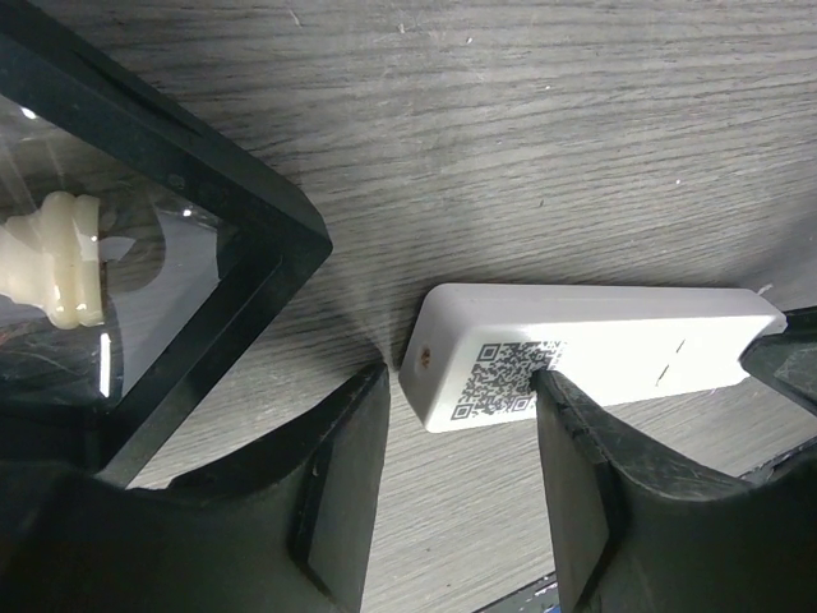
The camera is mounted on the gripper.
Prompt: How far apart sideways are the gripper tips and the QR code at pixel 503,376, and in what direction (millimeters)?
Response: Right: 12 millimeters

